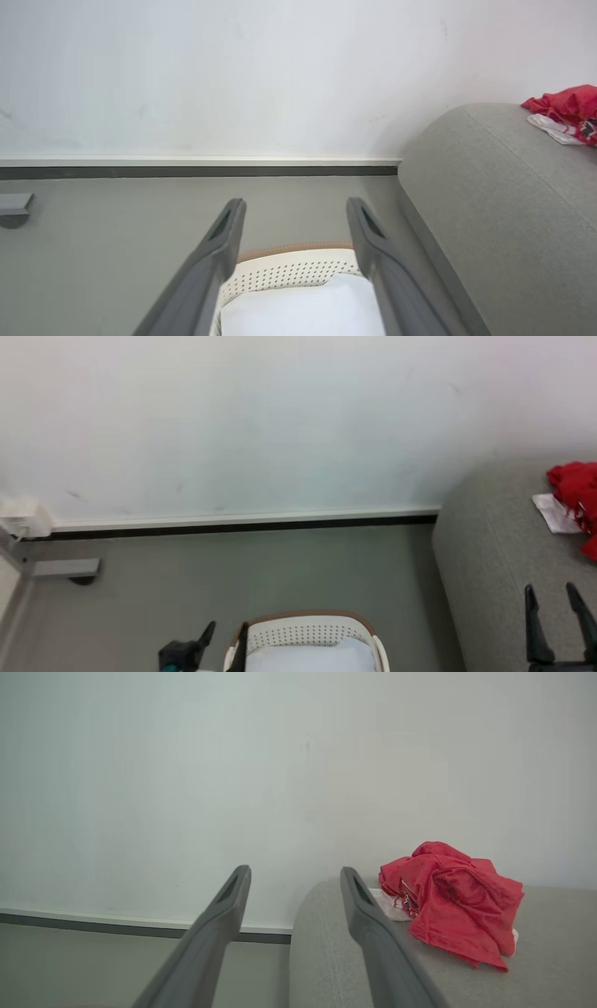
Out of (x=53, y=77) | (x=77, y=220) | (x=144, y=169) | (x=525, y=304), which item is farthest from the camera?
(x=144, y=169)

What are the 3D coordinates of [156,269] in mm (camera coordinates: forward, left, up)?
(481, 291, -206)

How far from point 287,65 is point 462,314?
63.2 cm

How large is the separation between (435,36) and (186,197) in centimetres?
69.3

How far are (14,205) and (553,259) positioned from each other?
91.9 centimetres

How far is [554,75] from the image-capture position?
70.2 centimetres

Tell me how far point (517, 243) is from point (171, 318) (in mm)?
507

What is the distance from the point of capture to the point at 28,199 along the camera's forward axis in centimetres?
45.4

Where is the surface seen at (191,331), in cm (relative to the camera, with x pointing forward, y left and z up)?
(5.4, 2.5, -3.9)

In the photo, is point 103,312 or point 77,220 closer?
point 103,312

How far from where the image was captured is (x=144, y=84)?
1.641 feet

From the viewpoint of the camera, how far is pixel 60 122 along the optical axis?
50.7 centimetres

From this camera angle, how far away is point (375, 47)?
0.554 m

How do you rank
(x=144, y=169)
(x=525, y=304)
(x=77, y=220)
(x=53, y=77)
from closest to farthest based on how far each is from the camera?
1. (x=525, y=304)
2. (x=53, y=77)
3. (x=77, y=220)
4. (x=144, y=169)

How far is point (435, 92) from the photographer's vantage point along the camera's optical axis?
0.666m

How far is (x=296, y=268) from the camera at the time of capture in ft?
1.449

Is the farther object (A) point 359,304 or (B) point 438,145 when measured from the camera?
(B) point 438,145

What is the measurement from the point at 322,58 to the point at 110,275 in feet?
2.028

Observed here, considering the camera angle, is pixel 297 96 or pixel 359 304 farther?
pixel 297 96

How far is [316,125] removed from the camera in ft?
2.168

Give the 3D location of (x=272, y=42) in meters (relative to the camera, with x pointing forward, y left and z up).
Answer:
(0.503, 0.052, 0.246)

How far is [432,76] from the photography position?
0.631m

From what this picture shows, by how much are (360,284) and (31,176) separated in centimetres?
80.1
